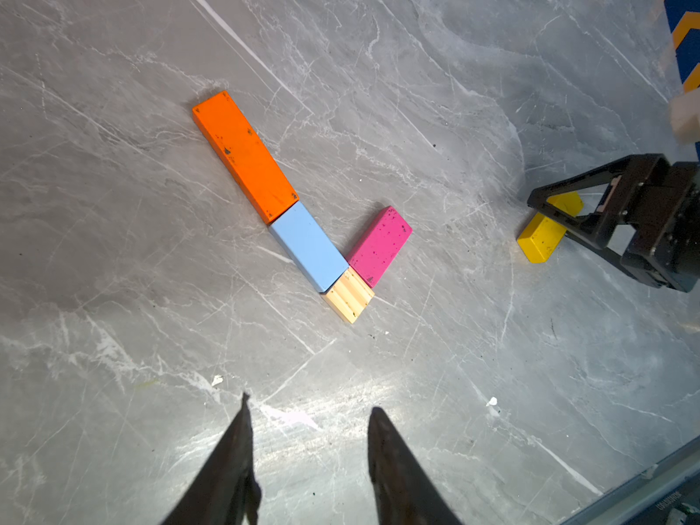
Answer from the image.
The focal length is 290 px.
### Tell me which of the pink block at pixel (378, 245) and the orange block at pixel (246, 157) is more distant from the lens.
The pink block is the farther one.

### Looking at this photo, what's the depth of the small wood block at pixel (348, 294)?
Somewhere near 22.3cm.

### Verify: the light blue block at pixel (308, 245) has smaller depth from the camera than the spot at (400, 245).
yes

### How far from the camera would you say the spot at (291, 106) is?
Estimated at 23.2cm.

### how much farther is the spot at (659, 475) compared to the spot at (80, 99)
The spot at (659, 475) is 22.1cm farther back.

### What's the depth to the spot at (509, 50)?
35.1cm, roughly.

### What's the distance to the spot at (278, 252) from the camera position?
Roughly 21.7cm from the viewpoint.

